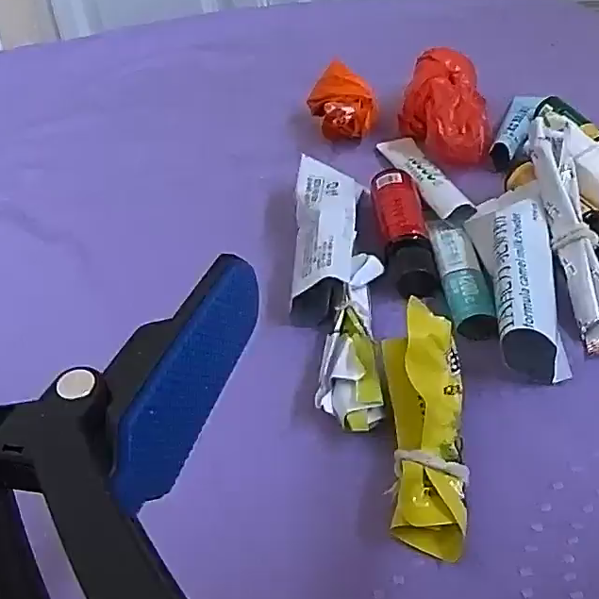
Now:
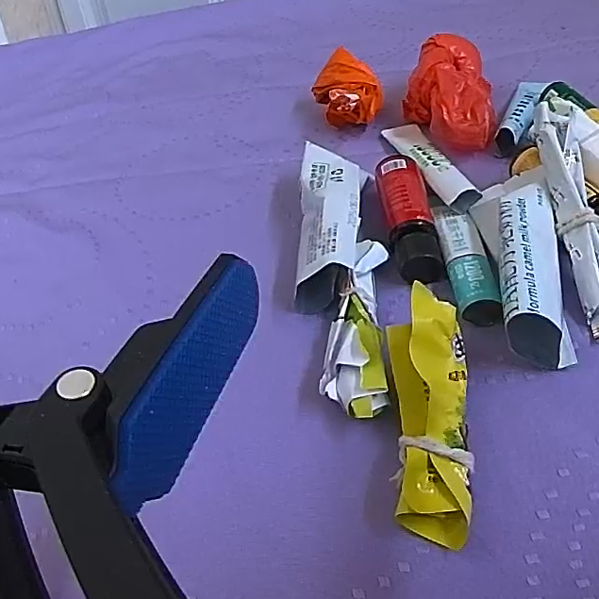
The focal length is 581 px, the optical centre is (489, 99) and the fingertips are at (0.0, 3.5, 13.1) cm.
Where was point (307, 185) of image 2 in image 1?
[303, 198]
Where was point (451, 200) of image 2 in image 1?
[446, 214]
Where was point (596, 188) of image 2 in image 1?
[591, 203]
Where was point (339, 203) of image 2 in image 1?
[334, 216]
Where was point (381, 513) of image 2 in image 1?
[376, 526]
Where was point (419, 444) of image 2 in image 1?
[415, 457]
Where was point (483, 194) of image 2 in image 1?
[478, 209]
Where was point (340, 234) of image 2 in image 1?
[335, 248]
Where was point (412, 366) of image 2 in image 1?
[408, 380]
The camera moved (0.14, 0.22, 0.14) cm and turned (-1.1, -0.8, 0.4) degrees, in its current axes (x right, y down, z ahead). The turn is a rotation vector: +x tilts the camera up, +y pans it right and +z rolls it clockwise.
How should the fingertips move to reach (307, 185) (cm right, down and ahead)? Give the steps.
Match in image 1: (303, 198)
Lens distortion: small
With the camera's turn undone = (303, 198) rotated by (1.1, 0.8, -0.4) degrees = (313, 187)
Disparity in x = 313 - 307 = 6 px, too small to triangulate
Depth ≈ 26.3 cm
Right of the camera ≈ -8.6 cm
Down from the camera ≈ 4.1 cm
From the fingertips = (right, down, depth) - fingertips = (-8.6, 4.1, 26.3) - (0.0, 3.5, 13.1) = (-8.6, 0.6, 13.2) cm
Between the fingers? no
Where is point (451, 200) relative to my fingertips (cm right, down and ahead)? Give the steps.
Match in image 1: (446, 214)
Lens distortion: small
With the camera's turn undone = (446, 214) rotated by (1.1, 0.8, -0.4) degrees = (455, 203)
Disparity in x = 455 - 451 = 4 px, too small to triangulate
Depth ≈ 27.1 cm
Right of the camera = (x - centre x) · depth / focal length = (451 - 489) · 27.1 / 581 = -1.8 cm
Down from the camera = (y - centre y) · depth / focal length = (200 - 99) · 27.1 / 581 = 4.7 cm
From the fingertips = (right, down, depth) - fingertips = (-1.8, 4.7, 27.1) - (0.0, 3.5, 13.1) = (-1.8, 1.2, 14.0) cm
Between the fingers? no
